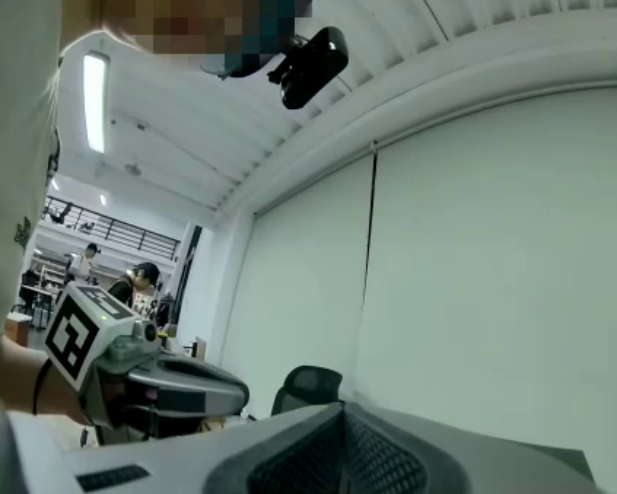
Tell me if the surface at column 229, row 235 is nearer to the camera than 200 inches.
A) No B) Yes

B

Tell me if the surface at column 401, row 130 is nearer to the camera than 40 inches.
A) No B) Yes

A

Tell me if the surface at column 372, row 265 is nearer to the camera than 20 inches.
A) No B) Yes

A

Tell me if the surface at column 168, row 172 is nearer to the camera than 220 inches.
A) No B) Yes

B

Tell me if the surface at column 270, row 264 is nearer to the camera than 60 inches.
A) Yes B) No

B

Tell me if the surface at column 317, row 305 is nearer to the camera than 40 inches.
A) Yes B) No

B

